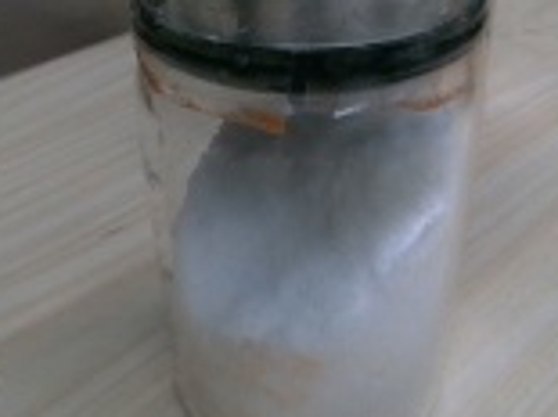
Report the depth value at the spot at column 473, row 390. [millimetres] No need to be exact. Leave out the unit.
210

Distance of the spot at column 239, row 408 from the lens? [millimetres] No need to be exact. Leave out the unit.
193

what is distance of the spot at column 351, row 408 to the camera
[millimetres] No need to be exact. Leave out the unit.
192

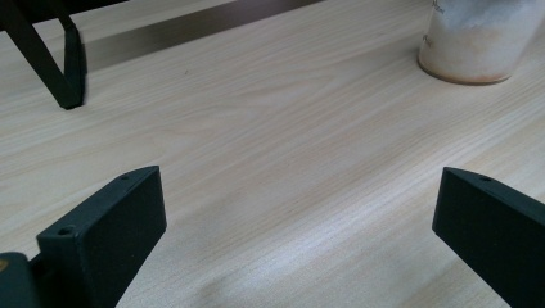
Report the depth value at the spot at column 418, row 85. [millimetres] No need to be exact. Leave out the unit.
273

Distance of the spot at column 203, row 158 from the lens? [millimetres] No need to be exact. Leave out the unit.
226

what is distance of the spot at column 21, row 80 to the camera
[millimetres] No need to be exact. Leave out the unit.
367

